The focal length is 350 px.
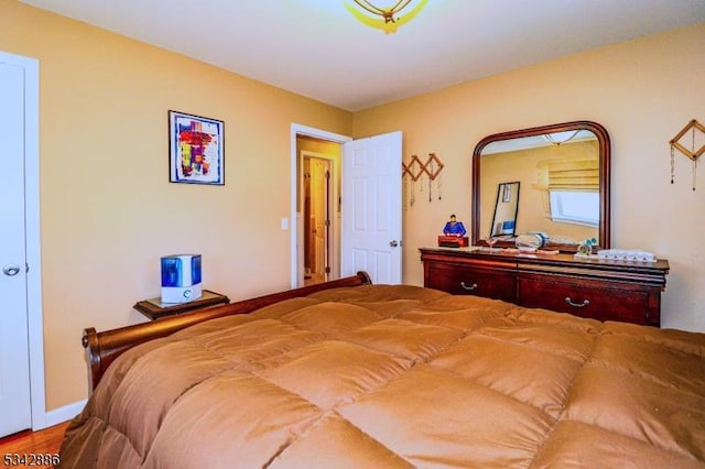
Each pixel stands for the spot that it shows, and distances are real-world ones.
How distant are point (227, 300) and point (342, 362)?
5.82 ft

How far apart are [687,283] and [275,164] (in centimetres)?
331

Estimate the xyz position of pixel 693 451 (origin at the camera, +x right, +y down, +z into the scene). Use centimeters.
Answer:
(65, 41, 67)

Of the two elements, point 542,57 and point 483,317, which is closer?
point 483,317

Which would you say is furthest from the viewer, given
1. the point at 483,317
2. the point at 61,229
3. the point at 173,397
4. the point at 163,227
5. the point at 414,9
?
the point at 163,227

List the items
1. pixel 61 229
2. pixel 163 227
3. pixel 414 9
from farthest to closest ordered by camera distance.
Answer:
pixel 163 227, pixel 61 229, pixel 414 9

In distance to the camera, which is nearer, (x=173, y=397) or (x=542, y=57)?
(x=173, y=397)

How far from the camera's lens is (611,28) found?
233cm

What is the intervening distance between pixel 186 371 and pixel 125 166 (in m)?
1.99

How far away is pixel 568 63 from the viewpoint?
9.05ft

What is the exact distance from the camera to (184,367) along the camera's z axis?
3.48 feet

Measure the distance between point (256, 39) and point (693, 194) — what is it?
10.3 feet

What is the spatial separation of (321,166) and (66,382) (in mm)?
4465

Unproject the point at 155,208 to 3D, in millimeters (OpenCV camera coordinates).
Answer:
(-1454, -191, 2617)

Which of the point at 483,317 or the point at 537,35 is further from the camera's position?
the point at 537,35

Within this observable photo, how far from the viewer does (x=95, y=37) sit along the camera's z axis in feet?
7.57

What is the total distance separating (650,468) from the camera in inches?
24.3

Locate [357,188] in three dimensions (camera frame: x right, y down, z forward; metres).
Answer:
(0.06, -0.51, 3.96)

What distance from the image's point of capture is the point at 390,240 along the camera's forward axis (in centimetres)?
364

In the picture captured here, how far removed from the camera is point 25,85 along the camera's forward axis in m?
2.04

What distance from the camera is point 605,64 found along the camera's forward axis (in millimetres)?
2617

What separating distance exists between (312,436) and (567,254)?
2595mm

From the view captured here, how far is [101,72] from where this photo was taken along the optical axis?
2.34 m
